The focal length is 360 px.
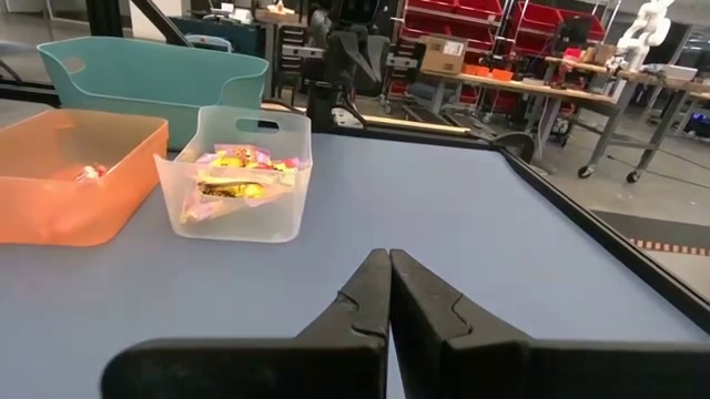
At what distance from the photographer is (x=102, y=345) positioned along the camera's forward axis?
0.23 meters

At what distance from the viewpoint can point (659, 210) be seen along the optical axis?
9.324ft

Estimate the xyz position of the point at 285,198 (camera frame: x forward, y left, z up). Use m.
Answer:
(0.332, 0.066, 0.002)

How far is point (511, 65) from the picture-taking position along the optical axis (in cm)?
320.3

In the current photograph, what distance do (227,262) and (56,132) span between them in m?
0.28

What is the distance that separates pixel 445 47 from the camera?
2.69 metres

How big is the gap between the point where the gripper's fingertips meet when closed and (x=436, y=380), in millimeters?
48

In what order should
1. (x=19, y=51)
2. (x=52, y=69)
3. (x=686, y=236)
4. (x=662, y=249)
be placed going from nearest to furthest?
(x=52, y=69)
(x=662, y=249)
(x=686, y=236)
(x=19, y=51)

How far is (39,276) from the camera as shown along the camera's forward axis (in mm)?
275

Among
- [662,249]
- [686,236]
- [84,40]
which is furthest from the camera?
[686,236]

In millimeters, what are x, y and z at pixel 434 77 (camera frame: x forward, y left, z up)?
(2907, -624, 1006)

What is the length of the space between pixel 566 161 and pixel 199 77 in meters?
3.83

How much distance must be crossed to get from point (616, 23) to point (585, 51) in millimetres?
1422

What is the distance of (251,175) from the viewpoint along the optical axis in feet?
1.01

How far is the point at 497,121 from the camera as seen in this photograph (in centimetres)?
437.7

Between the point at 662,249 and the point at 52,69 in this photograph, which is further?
the point at 662,249

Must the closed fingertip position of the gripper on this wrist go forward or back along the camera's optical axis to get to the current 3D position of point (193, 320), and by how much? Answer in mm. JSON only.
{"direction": "forward", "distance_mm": 151}

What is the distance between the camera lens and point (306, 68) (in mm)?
422

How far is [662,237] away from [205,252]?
3.08m

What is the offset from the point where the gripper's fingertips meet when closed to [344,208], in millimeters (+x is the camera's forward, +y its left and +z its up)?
(329, 26, 9)

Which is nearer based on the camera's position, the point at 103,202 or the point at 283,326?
the point at 283,326

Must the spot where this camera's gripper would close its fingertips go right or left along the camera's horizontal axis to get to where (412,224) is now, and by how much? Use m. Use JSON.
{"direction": "right", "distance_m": 0.055}

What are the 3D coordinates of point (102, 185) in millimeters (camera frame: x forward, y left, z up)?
(292, 208, 13)

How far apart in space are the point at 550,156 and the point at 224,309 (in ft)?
13.09

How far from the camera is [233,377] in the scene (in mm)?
35

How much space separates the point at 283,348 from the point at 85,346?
270 mm

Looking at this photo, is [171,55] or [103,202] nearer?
[103,202]
